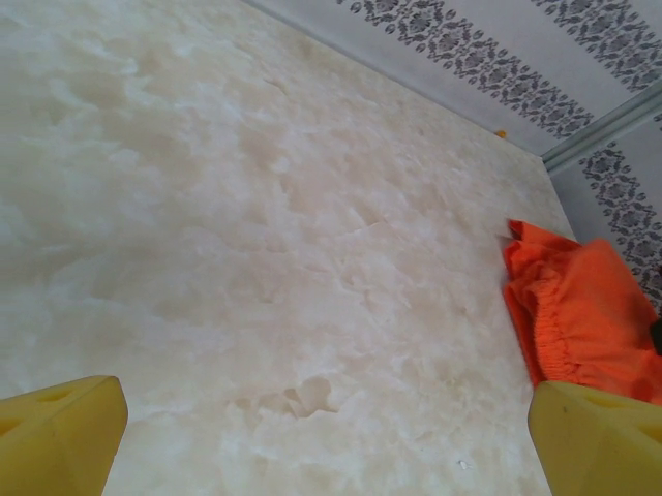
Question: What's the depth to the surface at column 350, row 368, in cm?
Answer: 32.2

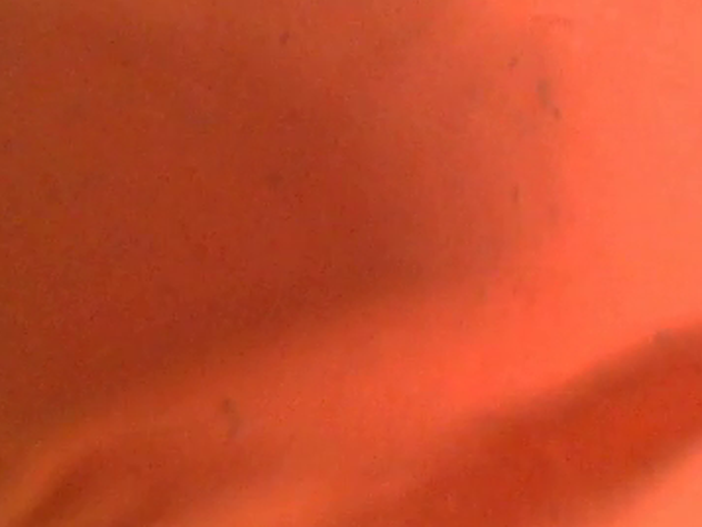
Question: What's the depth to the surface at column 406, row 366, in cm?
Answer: 10.9

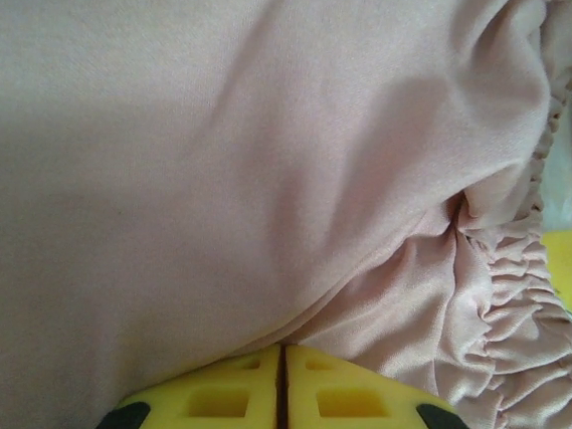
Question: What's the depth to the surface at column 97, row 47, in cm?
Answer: 6.6

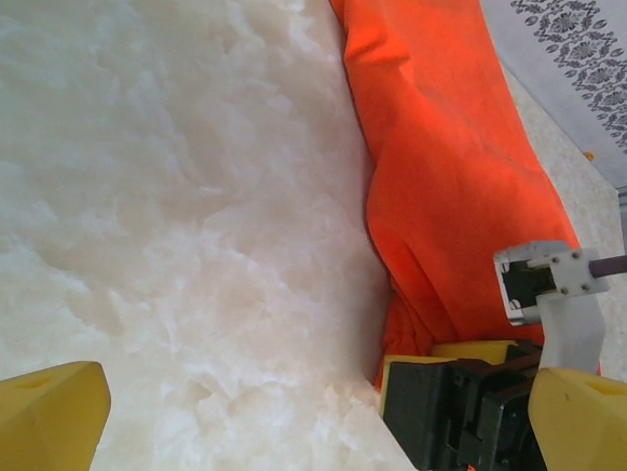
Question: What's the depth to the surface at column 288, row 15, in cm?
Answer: 30.6

